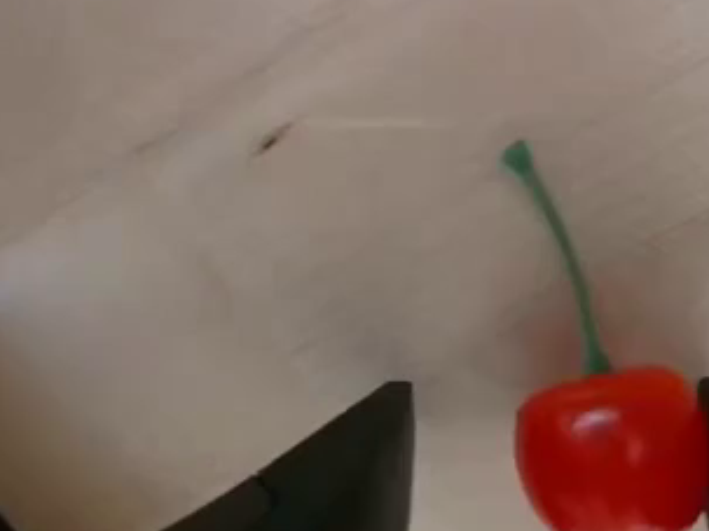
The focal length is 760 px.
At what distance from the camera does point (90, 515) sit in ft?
0.426

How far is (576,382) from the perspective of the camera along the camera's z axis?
0.099m

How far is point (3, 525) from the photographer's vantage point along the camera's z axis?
13.2 cm

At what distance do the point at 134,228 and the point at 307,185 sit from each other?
26 millimetres

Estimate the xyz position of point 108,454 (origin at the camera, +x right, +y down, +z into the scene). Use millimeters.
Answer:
(-38, 30, 125)

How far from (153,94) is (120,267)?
26mm

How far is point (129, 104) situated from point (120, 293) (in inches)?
1.09

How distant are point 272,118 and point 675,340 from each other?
6.3 cm

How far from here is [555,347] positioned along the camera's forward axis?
105mm

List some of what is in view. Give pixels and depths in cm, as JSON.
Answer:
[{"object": "red cherry", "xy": [614, 461], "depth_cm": 9.1}]

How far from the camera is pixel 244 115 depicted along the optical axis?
0.338 ft

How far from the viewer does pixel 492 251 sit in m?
0.103

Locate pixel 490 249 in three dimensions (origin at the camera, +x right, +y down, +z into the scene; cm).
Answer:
(1.9, -0.2, 10.2)

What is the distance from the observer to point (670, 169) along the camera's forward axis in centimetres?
9.4

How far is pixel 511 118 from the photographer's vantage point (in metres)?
0.096
